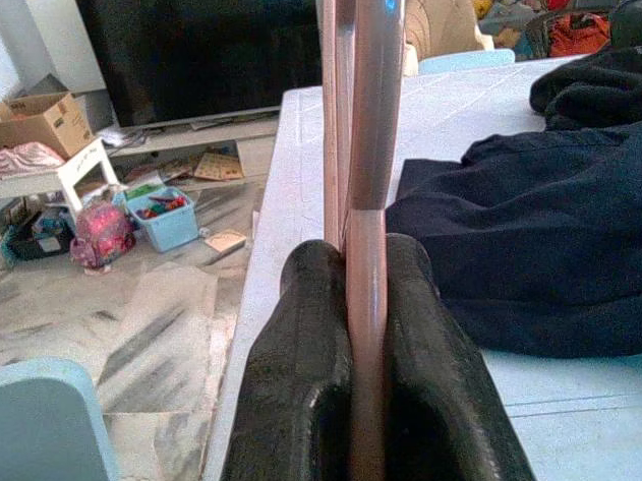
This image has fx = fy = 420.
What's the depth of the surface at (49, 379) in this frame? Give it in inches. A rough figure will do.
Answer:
Roughly 12 in.
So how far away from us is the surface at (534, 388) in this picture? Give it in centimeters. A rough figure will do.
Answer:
Roughly 17 cm.
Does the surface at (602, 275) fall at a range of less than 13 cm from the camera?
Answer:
Nope.
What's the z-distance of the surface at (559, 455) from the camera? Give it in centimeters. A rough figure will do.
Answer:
Roughly 14 cm.
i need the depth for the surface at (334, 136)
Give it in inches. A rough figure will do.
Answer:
Roughly 4 in.
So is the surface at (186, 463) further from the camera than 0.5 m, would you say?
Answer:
Yep.
